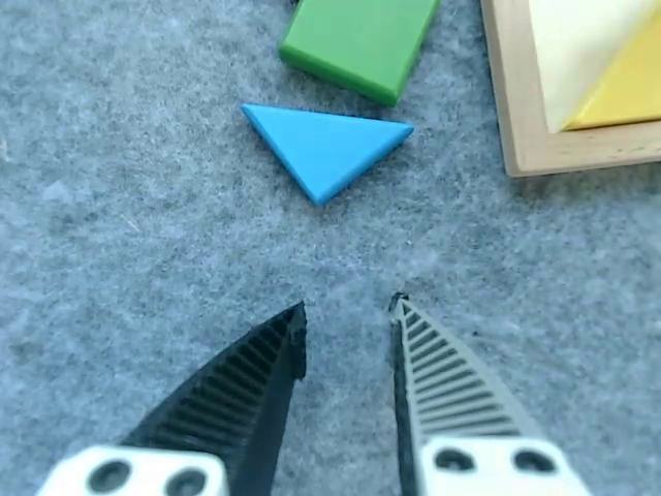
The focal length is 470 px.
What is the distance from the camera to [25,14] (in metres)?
0.13

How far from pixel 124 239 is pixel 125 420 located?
0.05 meters

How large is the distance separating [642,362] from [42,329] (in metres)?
0.16

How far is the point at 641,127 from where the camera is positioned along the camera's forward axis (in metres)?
0.12

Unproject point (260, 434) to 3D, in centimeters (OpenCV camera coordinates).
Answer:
(-1.3, 3.5, 8.9)

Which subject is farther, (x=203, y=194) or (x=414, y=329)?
(x=203, y=194)

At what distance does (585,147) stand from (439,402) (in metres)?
0.08

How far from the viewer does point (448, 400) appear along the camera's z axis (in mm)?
87

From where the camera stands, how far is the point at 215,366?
0.10 meters

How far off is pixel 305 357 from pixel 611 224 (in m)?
0.09

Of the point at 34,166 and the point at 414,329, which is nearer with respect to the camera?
the point at 414,329

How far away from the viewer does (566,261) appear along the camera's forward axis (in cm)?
12.8

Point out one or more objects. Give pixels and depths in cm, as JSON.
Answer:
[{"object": "bench", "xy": [125, 226], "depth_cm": 12.8}, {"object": "smooth green square", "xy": [357, 36], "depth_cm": 12.2}, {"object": "flat light blue triangle", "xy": [325, 144], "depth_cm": 12.2}]

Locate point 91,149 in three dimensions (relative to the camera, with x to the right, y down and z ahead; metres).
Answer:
(-0.066, -0.028, 0.129)

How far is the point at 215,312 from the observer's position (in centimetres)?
12.6

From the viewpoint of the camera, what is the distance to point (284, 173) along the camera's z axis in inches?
5.09

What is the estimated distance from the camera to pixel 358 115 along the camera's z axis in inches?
5.13
